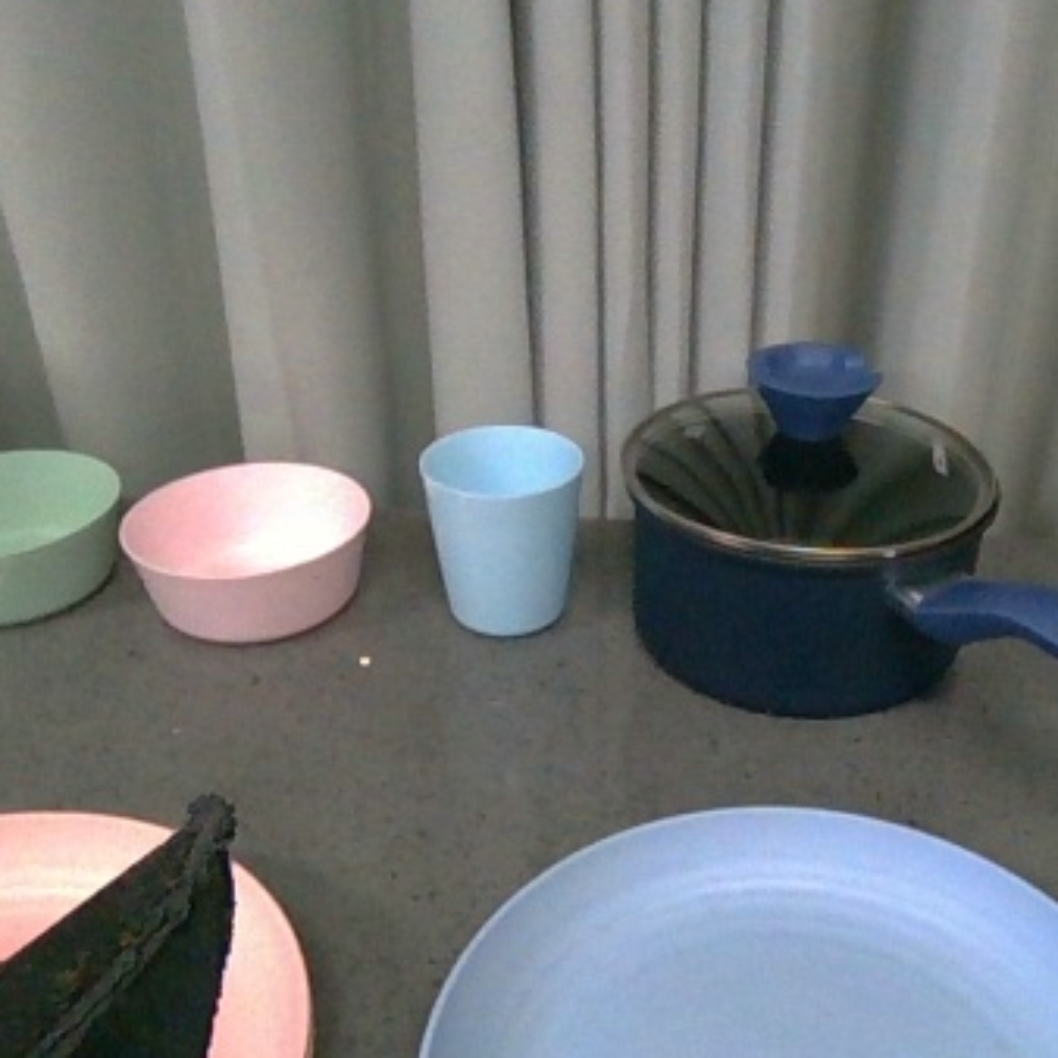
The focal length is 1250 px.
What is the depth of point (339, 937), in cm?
43.6
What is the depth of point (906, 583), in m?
0.51
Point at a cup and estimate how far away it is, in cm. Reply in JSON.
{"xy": [502, 546], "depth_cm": 57.8}
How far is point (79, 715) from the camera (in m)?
0.55
